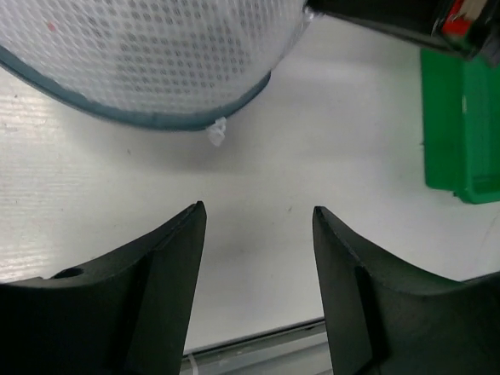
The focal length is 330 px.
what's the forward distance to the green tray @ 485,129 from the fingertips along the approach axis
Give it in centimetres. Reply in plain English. Depth-wise, along the approach, the green tray @ 485,129 lies in front of the fingers by 25.2 centimetres.
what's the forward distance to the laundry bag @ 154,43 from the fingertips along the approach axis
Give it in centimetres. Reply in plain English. Depth-wise, along the approach, the laundry bag @ 154,43 lies in front of the fingers by 4.4 centimetres.
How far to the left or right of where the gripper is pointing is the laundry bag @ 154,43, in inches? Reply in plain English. The left/right gap between the gripper fingers and the laundry bag @ 154,43 measures 1.7 inches left.
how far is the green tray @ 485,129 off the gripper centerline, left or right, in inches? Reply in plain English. The side offset from the fingertips to the green tray @ 485,129 works out to 11.5 inches right.
